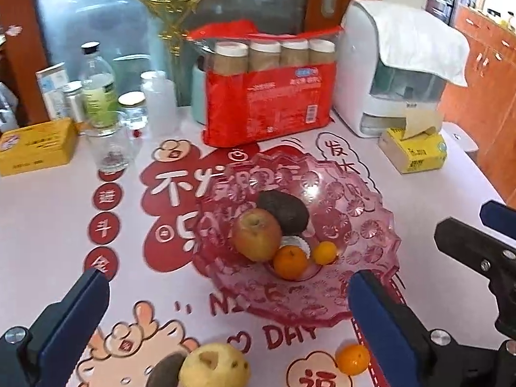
> Pulled directly away from the camera, would the yellow pear lead the way ahead of the dark fruit @ (285, 207)?
[A] yes
[B] no
[B]
> Judging sizes from this photo as if everything were the same distance away, would you underestimate or overestimate the size of the dark fruit @ (285, 207) relative to the yellow pear?
[A] underestimate
[B] overestimate
[A]
